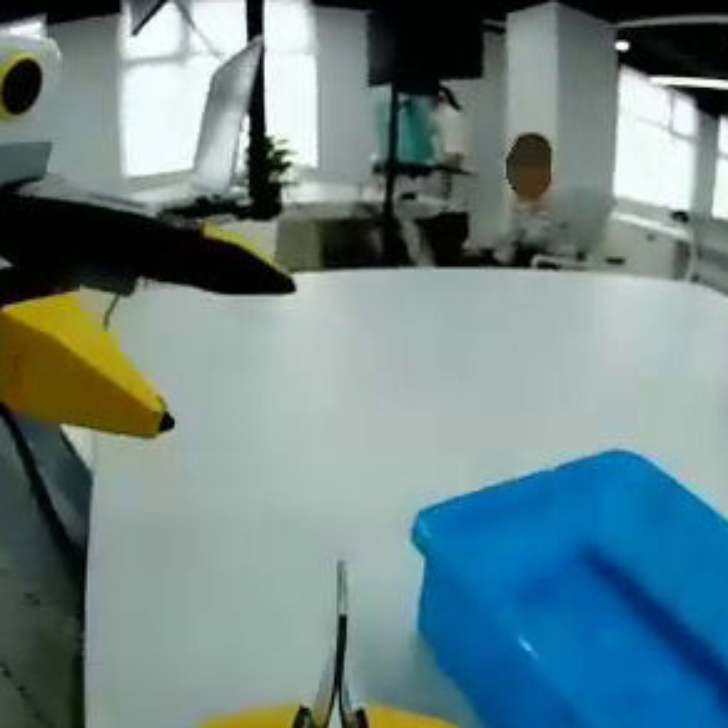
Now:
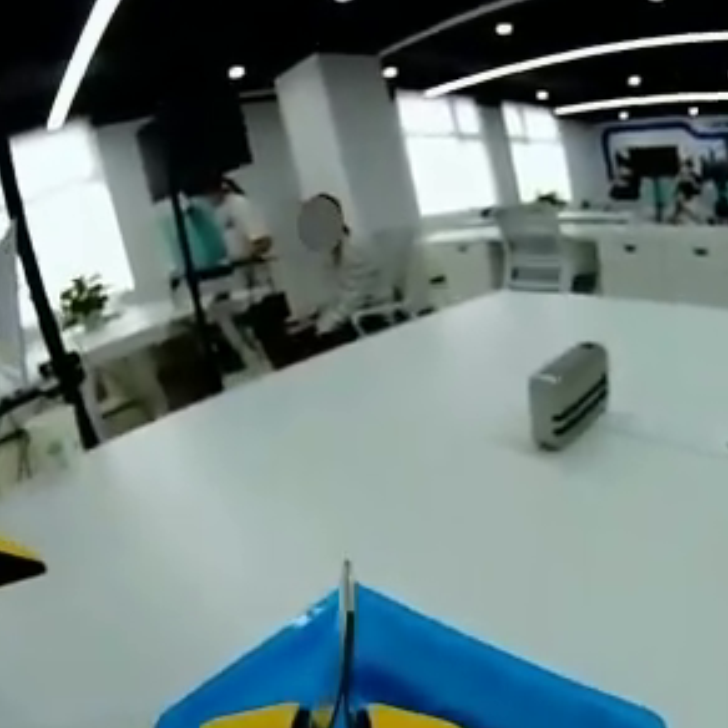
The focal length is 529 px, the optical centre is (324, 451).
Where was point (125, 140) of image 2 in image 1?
[350, 23]
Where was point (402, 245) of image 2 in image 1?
[600, 209]
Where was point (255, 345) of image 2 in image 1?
[429, 254]
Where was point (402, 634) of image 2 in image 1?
[666, 512]
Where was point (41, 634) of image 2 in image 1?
[201, 418]
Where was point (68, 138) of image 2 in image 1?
[287, 8]
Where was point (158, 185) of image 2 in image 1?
[379, 71]
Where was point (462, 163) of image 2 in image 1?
[668, 158]
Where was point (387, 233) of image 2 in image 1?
[588, 192]
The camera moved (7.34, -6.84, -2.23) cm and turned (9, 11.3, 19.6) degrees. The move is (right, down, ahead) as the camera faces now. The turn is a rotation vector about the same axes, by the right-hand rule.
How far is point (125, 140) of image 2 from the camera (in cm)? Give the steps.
Same point in image 1: (350, 23)
Lens distortion: too large to triangulate
Depth by eye ≈ 358.4 cm
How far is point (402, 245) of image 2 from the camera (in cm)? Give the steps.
Same point in image 1: (600, 209)
Lens distortion: too large to triangulate
Depth by eye ≈ 236.2 cm
